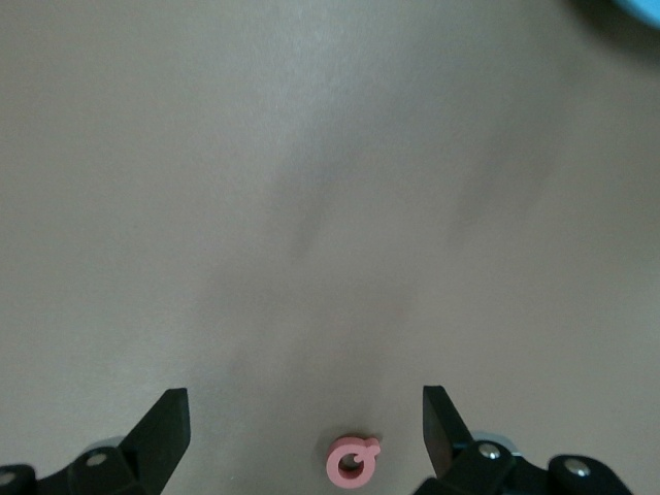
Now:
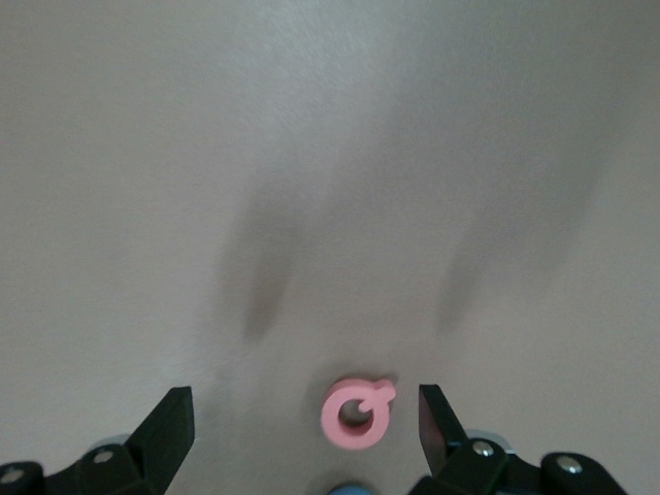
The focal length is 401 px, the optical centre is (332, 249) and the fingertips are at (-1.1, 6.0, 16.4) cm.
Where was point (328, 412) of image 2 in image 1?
[331, 462]
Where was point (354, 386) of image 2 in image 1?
[351, 443]
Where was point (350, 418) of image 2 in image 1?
[346, 464]
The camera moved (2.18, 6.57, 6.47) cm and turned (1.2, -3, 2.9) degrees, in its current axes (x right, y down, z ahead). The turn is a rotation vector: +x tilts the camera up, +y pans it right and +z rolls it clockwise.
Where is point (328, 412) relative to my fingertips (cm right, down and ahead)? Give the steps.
Match in image 1: (331, 462)
Lens distortion: small
Corrected for the turn = (331, 462) rotated by (-1.2, 3, -2.9) degrees = (363, 473)
Parallax in y = 473 - 412 = 61 px
Pixels from centre = 473 - 249 = 224 px
Depth = (focal length * move down - pixels from centre * move ahead) / parallax = (401 * 6.57 - 224 * 6.47) / 61 = (2634.57 - 1449.28) / 61 = 1185.29 / 61 = 19.4 cm
Right of the camera = (x - centre x) * depth / focal length = (328 - 332) * 19.4 / 401 = -0.2 cm
Down from the camera = (y - centre y) * depth / focal length = (412 - 249) * 19.4 / 401 = 7.9 cm
From the fingertips = (right, down, depth) - fingertips = (-0.2, 7.9, 19.4) - (-1.1, 6.0, 16.4) = (0.9, 1.9, 3.0) cm
If I closed now, would that point be between the fingertips? no
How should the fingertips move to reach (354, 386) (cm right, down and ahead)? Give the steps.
Match in image 1: (351, 443)
Lens distortion: small
Corrected for the turn = (351, 443) rotated by (-1.2, 3, -2.9) degrees = (383, 453)
Parallax in y = 453 - 386 = 67 px
Pixels from centre = 453 - 249 = 204 px
Depth = (focal length * move down - pixels from centre * move ahead) / parallax = (401 * 6.57 - 204 * 6.47) / 67 = (2634.57 - 1319.88) / 67 = 1314.69 / 67 = 19.6 cm
Right of the camera = (x - centre x) * depth / focal length = (354 - 332) * 19.6 / 401 = 1.1 cm
Down from the camera = (y - centre y) * depth / focal length = (386 - 249) * 19.6 / 401 = 6.7 cm
From the fingertips = (right, down, depth) - fingertips = (1.1, 6.7, 19.6) - (-1.1, 6.0, 16.4) = (2.2, 0.7, 3.2) cm
If I closed now, would that point be between the fingertips? no
